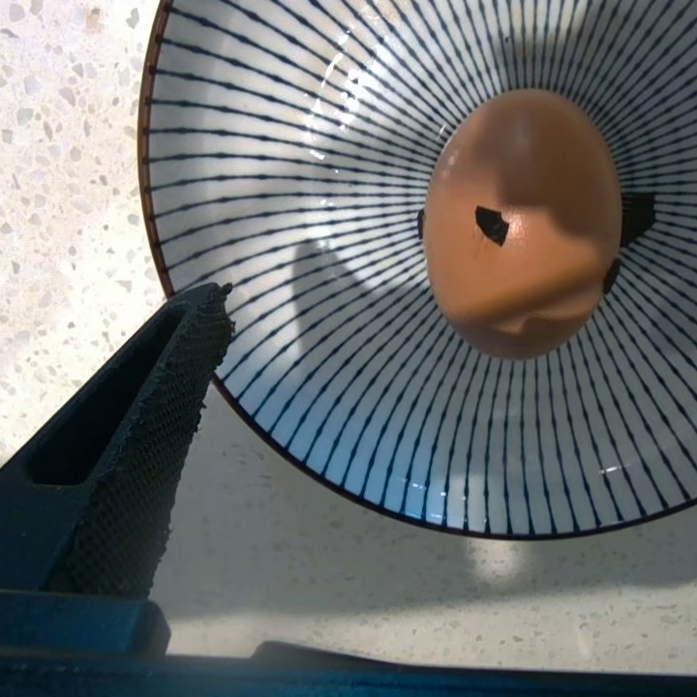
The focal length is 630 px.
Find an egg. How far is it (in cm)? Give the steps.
Location: (523, 196)
Edges: (492, 354), (552, 93)
Apparent span = sqrt((552 - 492)**2 + (354 - 93)**2) = 268 px
Real span ~ 5.6 cm
Depth = focal length * real span / apparent span = 630 * 5.6 / 268 = 13.2 cm
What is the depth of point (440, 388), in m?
0.184
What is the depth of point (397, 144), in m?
0.157
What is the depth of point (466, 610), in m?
0.230
